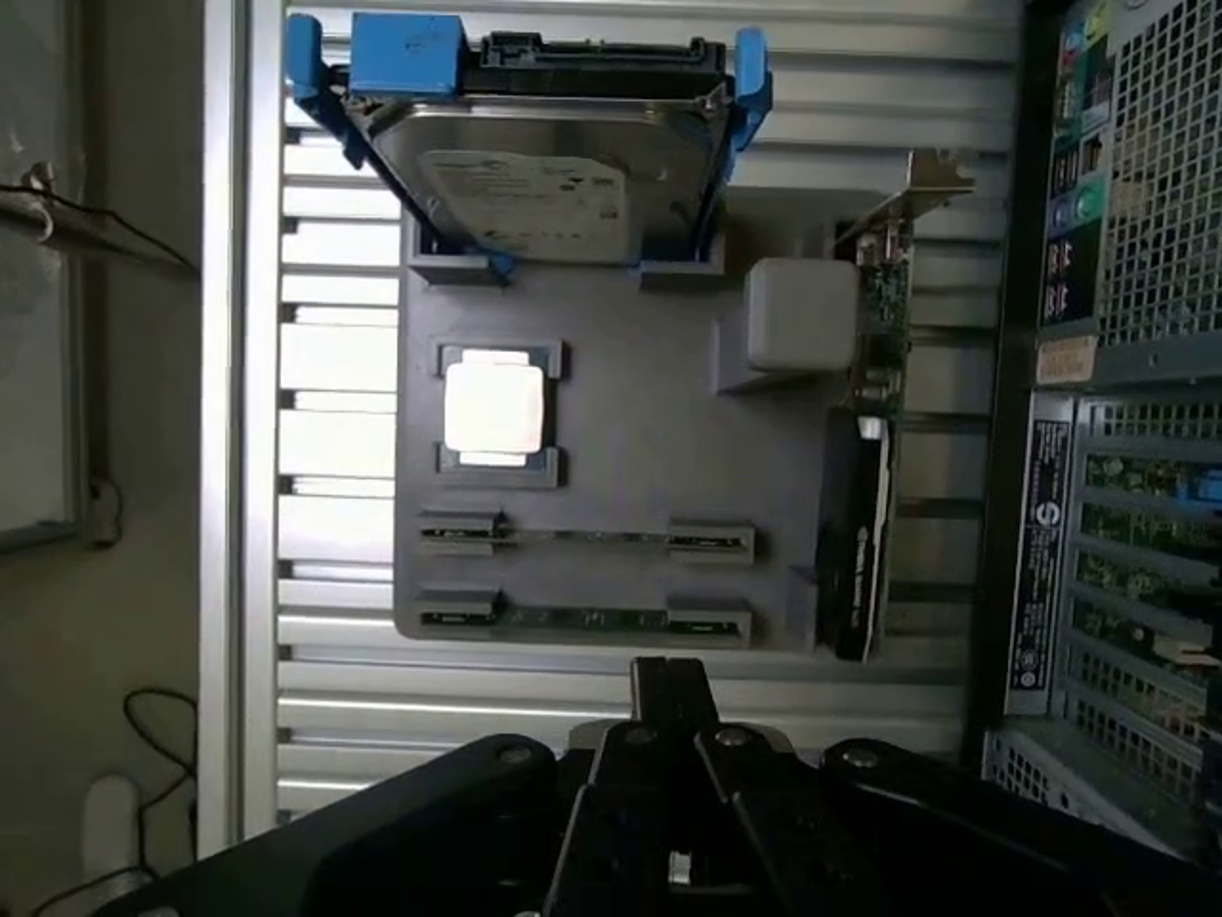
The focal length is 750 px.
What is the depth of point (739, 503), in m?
0.337
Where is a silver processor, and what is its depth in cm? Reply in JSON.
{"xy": [497, 407], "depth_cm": 32.3}
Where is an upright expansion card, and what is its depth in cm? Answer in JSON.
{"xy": [865, 440], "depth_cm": 26.2}
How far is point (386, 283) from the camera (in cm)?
34.4
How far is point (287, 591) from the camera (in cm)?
35.3
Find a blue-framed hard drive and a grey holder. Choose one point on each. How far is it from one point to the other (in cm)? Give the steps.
Blue-framed hard drive: at (554, 165), depth ≈ 21.7 cm
Grey holder: at (611, 413), depth ≈ 33.6 cm
Offset across the image ≈ 6.6 cm
Depth offset = 33.6 - 21.7 = 11.9 cm
Distance = sqrt(offset across the image^2 + depth offset^2) = sqrt(6.6^2 + 11.9^2) = 13.6 cm
